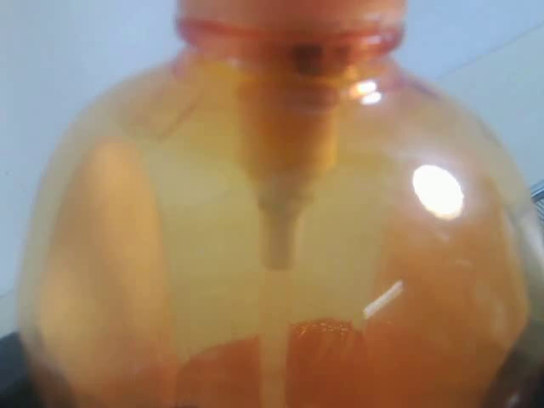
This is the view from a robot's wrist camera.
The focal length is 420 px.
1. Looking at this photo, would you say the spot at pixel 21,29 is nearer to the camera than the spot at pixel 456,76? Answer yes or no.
yes
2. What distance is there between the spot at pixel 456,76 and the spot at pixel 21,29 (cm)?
The estimated distance from the spot at pixel 21,29 to the spot at pixel 456,76 is 40.2 cm.
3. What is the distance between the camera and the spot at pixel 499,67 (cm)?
The estimated depth of the spot at pixel 499,67 from the camera is 43.0 cm.
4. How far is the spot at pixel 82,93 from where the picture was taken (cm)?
The z-distance from the camera to the spot at pixel 82,93 is 35.2 cm.
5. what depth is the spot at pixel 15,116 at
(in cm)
From where the picture was taken, the spot at pixel 15,116 is about 34.7 cm away.
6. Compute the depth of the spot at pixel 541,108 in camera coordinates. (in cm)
The depth at the spot at pixel 541,108 is 36.1 cm.
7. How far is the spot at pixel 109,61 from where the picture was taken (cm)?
Looking through the camera, the spot at pixel 109,61 is about 34.4 cm away.
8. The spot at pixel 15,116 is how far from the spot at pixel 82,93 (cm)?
The estimated distance from the spot at pixel 15,116 to the spot at pixel 82,93 is 5.6 cm.
